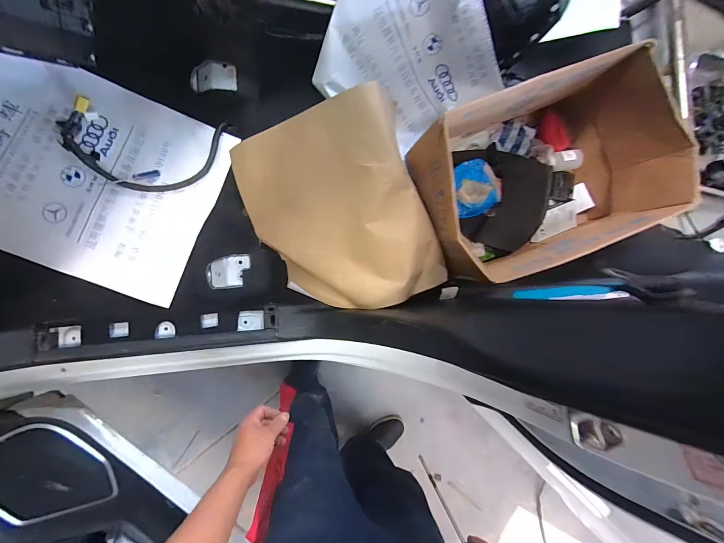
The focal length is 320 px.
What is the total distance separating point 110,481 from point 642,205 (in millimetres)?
1208

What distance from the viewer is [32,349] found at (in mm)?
658

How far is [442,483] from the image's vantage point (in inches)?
50.01

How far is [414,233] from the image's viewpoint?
64.9cm

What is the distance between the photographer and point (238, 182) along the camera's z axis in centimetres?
70.7

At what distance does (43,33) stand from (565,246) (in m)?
1.110

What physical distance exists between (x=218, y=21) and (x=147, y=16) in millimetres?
188

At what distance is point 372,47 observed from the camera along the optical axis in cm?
73.2

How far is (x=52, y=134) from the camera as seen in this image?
2.320 feet

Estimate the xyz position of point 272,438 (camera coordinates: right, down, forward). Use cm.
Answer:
(-14.8, 27.8, 53.6)

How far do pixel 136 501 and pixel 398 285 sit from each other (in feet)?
2.087

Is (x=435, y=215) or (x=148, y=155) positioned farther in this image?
(x=148, y=155)

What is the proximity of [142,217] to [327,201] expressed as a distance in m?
0.429

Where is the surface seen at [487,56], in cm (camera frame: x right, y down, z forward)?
(29.1, -49.7, 74.7)

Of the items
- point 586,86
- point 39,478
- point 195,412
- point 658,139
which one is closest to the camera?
point 39,478

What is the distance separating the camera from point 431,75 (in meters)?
0.811

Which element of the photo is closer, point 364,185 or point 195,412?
point 364,185

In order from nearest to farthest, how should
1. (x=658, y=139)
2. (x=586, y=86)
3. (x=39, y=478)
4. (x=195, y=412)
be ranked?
(x=39, y=478) → (x=658, y=139) → (x=586, y=86) → (x=195, y=412)

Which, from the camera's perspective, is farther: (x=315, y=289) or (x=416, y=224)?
(x=315, y=289)

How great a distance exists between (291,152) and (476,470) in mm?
1407

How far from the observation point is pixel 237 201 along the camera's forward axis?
2.475 ft

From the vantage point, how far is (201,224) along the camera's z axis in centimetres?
73.6

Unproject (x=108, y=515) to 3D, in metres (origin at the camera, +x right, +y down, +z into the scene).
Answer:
(-0.432, 0.417, 0.550)
